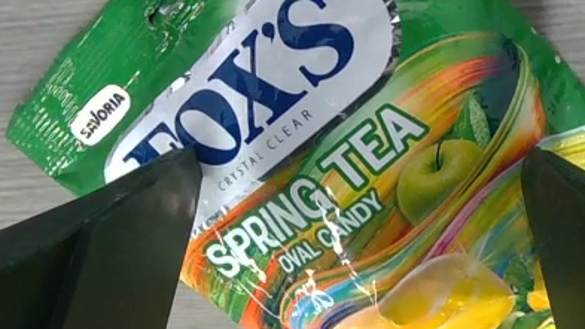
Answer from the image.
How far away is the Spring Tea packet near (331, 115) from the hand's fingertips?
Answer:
Around 22 mm
